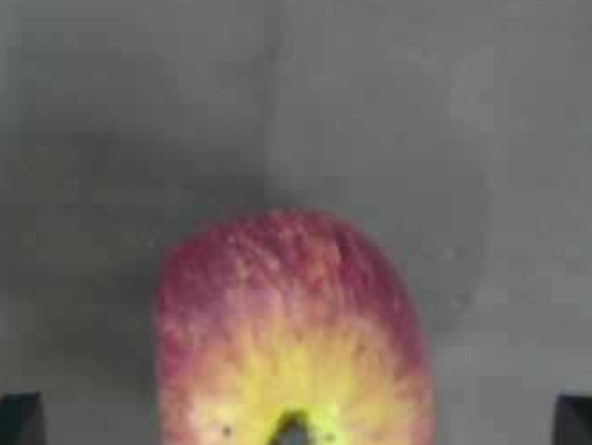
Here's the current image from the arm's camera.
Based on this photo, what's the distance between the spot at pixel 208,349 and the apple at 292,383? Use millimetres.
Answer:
16 millimetres.
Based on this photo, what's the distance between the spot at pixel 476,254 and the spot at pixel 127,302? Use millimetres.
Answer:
89 millimetres.
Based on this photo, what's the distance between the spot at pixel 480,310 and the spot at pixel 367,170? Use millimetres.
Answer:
47 millimetres.
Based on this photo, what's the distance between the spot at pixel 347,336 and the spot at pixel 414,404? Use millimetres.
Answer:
18 millimetres.
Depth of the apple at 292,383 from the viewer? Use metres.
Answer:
0.155 metres.
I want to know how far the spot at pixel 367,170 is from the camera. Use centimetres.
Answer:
20.7 centimetres.
